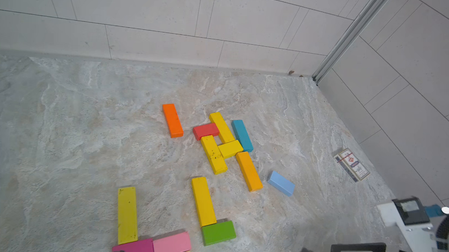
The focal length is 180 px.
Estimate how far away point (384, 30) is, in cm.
55.3
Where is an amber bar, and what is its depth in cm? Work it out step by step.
Pixel: (248, 170)
Edges: (241, 152), (257, 190)
Size in the image = √((257 − 241)² + (190 − 152)²) = 41 px
True size ≈ 8.9 cm
Distance from the camera = focal length × true size / size in the image = 180 × 8.9 / 41 = 39.1 cm
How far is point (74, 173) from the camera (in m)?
0.326
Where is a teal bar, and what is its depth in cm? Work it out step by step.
Pixel: (242, 134)
Edges: (235, 120), (248, 152)
Size in the image = √((248 − 235)² + (152 − 120)²) = 35 px
True size ≈ 9.1 cm
Distance from the camera = focal length × true size / size in the image = 180 × 9.1 / 35 = 46.8 cm
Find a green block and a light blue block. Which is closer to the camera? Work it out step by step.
Green block: at (218, 233), depth ≈ 33.1 cm
Light blue block: at (280, 182), depth ≈ 42.5 cm
Compare the depths: 33.1 < 42.5
Closer: green block
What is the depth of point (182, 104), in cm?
47.7
